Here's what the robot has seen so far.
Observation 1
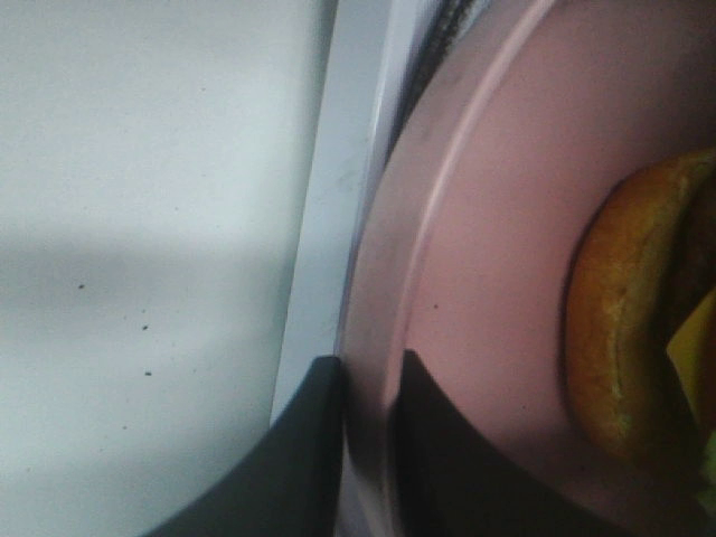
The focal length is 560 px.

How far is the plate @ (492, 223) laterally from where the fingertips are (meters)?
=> 0.034 to the right
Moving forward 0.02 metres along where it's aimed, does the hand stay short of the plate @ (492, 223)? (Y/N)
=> Y
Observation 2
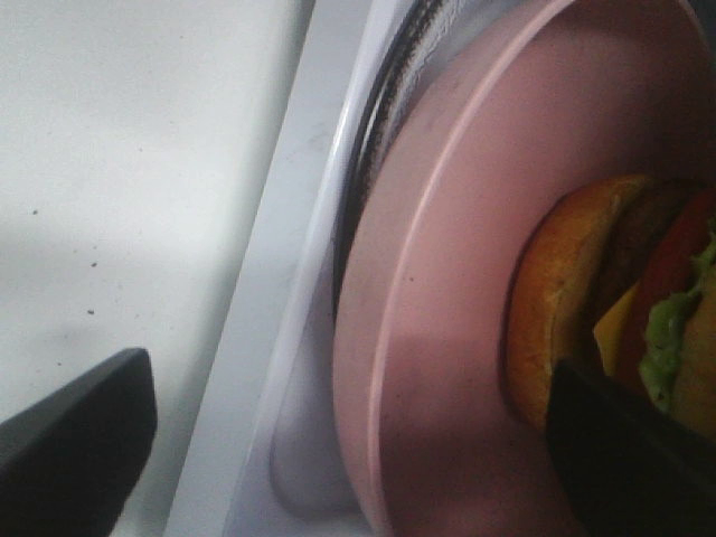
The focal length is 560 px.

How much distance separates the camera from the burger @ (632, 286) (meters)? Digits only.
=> 0.174
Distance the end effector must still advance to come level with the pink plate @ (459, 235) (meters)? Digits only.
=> 0.072
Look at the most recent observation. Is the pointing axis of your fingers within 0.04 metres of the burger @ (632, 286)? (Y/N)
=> N
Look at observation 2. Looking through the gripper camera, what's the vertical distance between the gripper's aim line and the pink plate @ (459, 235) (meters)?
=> 0.010 up
